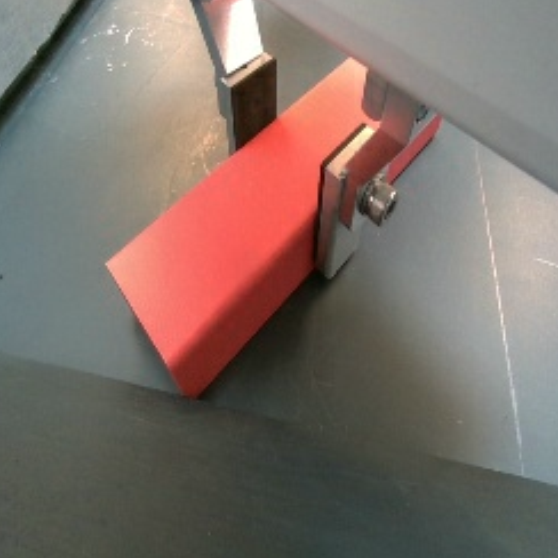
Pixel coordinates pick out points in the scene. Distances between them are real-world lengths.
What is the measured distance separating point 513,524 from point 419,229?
0.297ft

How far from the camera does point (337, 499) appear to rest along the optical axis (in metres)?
0.080

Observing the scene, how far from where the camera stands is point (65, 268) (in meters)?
0.150

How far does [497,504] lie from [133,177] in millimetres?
171

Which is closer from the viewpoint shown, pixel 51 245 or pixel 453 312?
pixel 453 312

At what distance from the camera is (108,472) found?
0.076 meters

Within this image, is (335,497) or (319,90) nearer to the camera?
(335,497)

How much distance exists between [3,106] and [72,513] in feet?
0.674

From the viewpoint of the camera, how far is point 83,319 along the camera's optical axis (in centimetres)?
13.9

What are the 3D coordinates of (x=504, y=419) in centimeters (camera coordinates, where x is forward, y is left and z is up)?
(11.6, -7.3, -3.4)

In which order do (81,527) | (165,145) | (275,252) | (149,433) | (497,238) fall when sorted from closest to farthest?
1. (81,527)
2. (149,433)
3. (275,252)
4. (497,238)
5. (165,145)

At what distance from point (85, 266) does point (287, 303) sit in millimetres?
87

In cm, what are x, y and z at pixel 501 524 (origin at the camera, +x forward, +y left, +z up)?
(8.2, -5.1, -4.2)

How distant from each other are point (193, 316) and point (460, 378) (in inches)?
3.59

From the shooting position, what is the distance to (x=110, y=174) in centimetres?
17.4

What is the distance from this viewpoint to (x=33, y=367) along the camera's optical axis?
11.6 centimetres

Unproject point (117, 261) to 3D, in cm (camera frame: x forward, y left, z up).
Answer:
(11.2, 5.1, 0.4)

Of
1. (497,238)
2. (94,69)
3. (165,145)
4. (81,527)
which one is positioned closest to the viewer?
(81,527)

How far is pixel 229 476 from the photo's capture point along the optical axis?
0.082 metres

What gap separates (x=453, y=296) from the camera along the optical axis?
5.38 inches

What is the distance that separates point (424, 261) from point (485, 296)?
0.024 meters

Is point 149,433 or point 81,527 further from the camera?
point 149,433

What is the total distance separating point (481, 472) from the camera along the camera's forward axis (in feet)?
0.330
